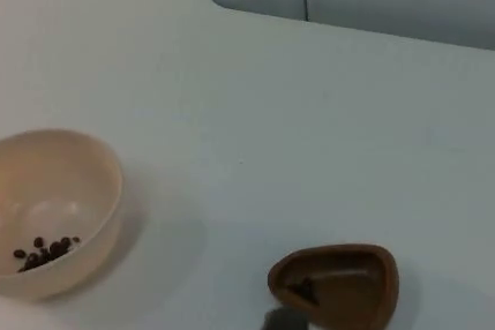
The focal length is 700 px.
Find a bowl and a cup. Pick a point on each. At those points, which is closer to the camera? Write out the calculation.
Bowl: pixel (1, 181), depth ≈ 57.4 cm
Cup: pixel (338, 287), depth ≈ 52.1 cm
Compare the depths: 52.1 < 57.4
Closer to the camera: cup
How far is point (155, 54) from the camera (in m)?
0.747
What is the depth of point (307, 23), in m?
0.766
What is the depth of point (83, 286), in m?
0.547
